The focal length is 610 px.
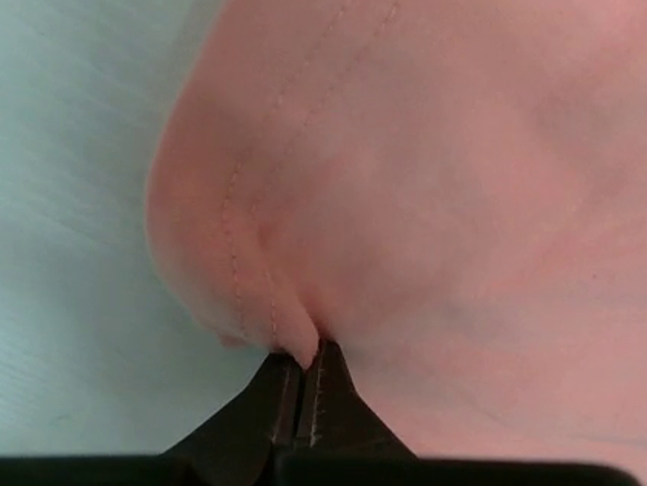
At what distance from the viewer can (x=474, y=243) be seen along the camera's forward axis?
136 millimetres

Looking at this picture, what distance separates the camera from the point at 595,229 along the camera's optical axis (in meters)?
0.14

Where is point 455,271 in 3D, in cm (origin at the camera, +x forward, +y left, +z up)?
(14.0, -3.1, -0.7)

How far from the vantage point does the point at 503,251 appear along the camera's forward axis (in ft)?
0.45

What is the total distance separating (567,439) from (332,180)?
0.10 meters

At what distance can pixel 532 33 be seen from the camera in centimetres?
11.4

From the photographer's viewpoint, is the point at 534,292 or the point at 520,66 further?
the point at 534,292

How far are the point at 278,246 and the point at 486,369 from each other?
0.07m

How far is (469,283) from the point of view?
0.14 m

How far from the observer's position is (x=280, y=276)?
0.14 meters

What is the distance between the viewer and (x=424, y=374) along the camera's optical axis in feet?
0.51

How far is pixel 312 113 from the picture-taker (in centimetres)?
12.3

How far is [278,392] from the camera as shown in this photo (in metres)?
0.10

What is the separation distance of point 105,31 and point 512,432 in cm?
14.1

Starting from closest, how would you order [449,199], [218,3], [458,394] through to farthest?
[218,3]
[449,199]
[458,394]

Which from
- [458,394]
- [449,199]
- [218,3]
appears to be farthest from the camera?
[458,394]

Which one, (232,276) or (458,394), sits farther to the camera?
(458,394)

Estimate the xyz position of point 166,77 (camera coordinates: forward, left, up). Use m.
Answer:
(0.114, 0.029, 0.030)

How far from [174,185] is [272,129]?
2.3cm

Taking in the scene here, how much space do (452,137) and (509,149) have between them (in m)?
0.01

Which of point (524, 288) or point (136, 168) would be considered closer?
point (136, 168)

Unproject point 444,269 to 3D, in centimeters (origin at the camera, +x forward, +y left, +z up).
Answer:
(13.9, -2.8, -0.6)

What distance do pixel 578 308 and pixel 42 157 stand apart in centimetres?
12.6
